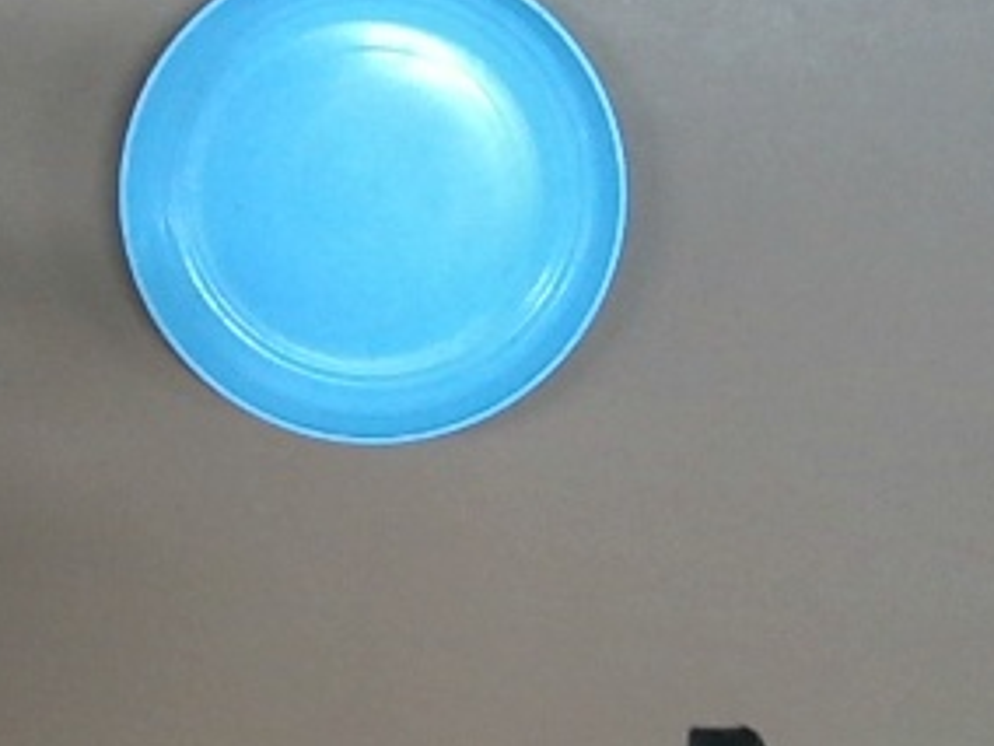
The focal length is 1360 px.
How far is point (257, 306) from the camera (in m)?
0.549
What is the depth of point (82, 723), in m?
0.598
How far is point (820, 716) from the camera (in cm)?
59.7
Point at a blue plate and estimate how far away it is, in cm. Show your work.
Pixel: (376, 169)
Opposite edges: (148, 306), (596, 82)
Span in pixels = √((596 - 148)² + (306 - 82)²) = 501 px
True span ≈ 19.6 cm
Depth = focal length × true span / span in pixels = 1360 × 19.6 / 501 = 53.2 cm
